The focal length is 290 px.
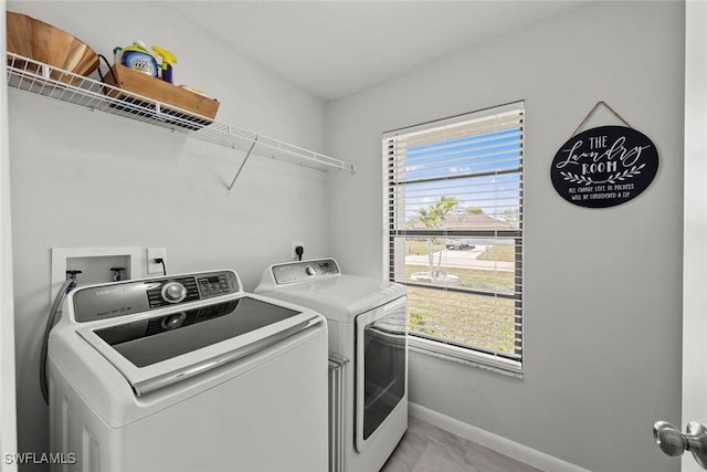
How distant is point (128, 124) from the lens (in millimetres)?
1374

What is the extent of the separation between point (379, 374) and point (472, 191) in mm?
1273

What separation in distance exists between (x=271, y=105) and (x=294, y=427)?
6.41 ft

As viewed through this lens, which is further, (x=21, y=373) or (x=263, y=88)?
(x=263, y=88)

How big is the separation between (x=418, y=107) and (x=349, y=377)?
5.91 ft

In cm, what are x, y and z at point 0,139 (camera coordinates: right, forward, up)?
(-75, 61, 20)

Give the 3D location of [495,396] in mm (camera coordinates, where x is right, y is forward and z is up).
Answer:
(880, 1785, -993)

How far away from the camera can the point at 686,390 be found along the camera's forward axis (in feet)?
2.33

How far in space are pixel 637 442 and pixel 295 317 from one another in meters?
1.78

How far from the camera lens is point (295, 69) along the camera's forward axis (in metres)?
2.07

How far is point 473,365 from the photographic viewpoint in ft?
6.06

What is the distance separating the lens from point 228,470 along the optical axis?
31.8 inches

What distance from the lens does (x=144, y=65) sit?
1184 millimetres

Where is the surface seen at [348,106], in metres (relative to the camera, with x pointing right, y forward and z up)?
(-0.04, 2.43, 1.09)

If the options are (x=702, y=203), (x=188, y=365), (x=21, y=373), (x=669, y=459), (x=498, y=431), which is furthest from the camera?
(x=498, y=431)

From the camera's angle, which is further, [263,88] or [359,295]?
[263,88]

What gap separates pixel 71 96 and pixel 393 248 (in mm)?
1943

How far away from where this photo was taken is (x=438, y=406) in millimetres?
2002

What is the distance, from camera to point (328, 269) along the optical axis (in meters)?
2.20

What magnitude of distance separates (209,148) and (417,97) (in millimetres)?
1438

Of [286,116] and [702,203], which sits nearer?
[702,203]

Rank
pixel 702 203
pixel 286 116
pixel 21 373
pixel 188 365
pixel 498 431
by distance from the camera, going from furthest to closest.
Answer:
pixel 286 116, pixel 498 431, pixel 21 373, pixel 188 365, pixel 702 203

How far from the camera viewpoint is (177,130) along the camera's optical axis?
1.54 meters
